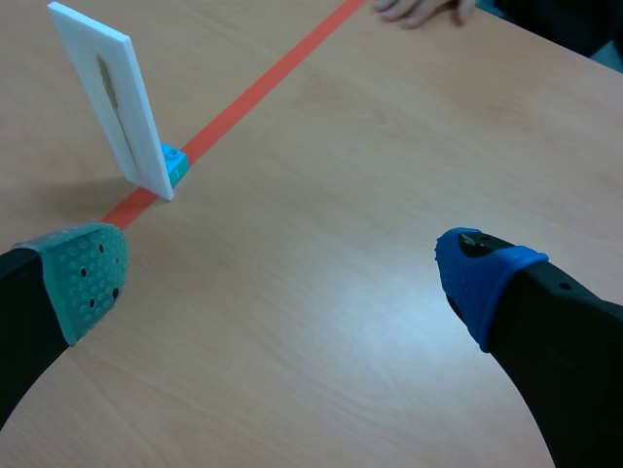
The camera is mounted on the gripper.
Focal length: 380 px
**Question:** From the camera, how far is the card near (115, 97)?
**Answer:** Around 244 millimetres

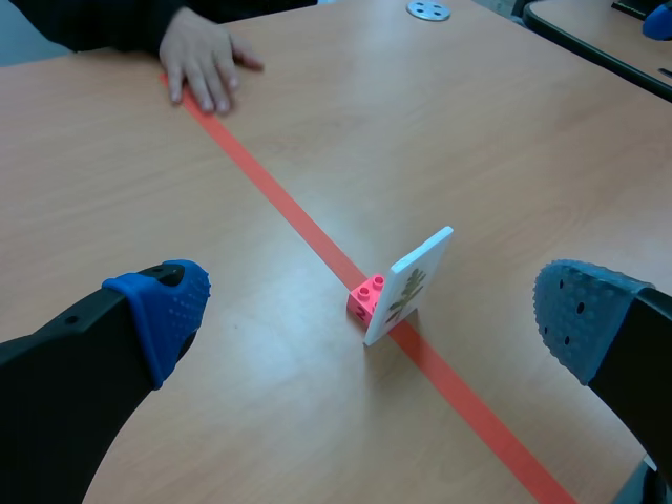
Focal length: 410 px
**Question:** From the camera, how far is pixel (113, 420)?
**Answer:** Around 81 millimetres

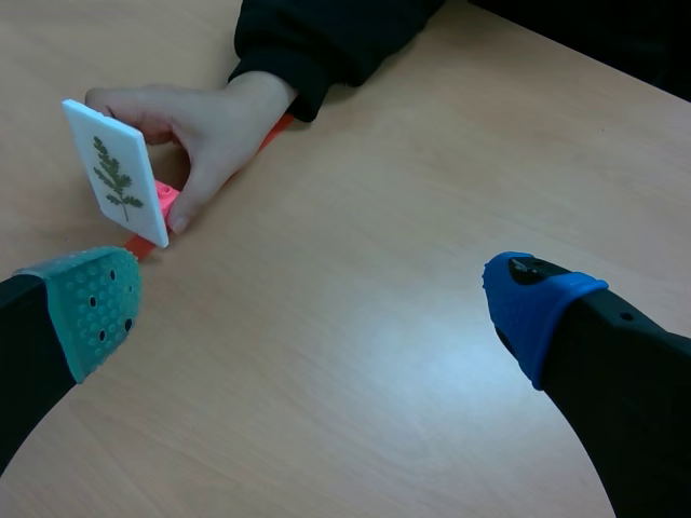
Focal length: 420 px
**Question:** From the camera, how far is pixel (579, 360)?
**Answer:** Around 82 millimetres

